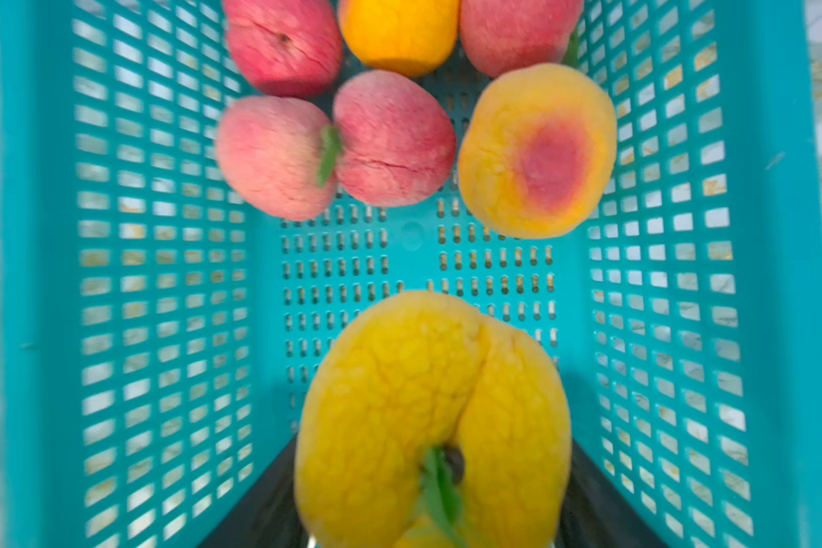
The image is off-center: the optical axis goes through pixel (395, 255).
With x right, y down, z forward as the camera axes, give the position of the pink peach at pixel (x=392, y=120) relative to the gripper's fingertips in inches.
(-0.5, -4.1, 2.2)

